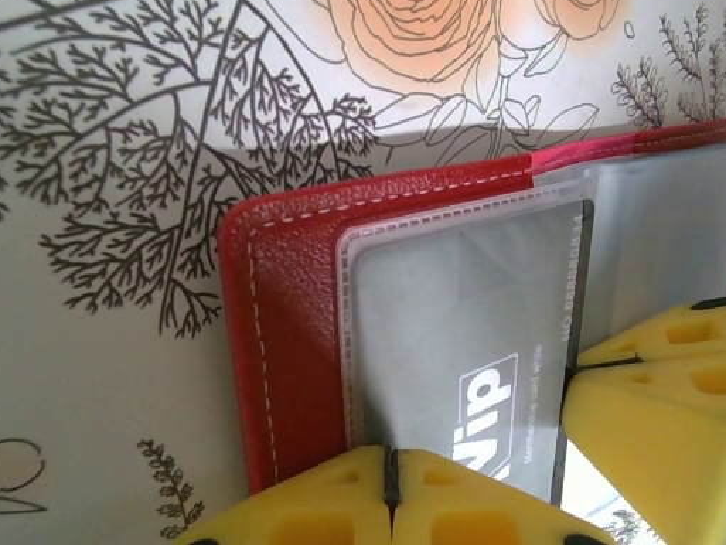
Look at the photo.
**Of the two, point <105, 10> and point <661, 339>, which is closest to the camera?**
point <105, 10>

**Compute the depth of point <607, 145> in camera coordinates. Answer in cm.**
11

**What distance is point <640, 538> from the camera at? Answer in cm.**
19

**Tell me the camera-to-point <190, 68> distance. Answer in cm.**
7

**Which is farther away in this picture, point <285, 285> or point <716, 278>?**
point <716, 278>

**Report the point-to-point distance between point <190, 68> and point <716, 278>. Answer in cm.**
15

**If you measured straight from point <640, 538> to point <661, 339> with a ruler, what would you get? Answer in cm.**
11

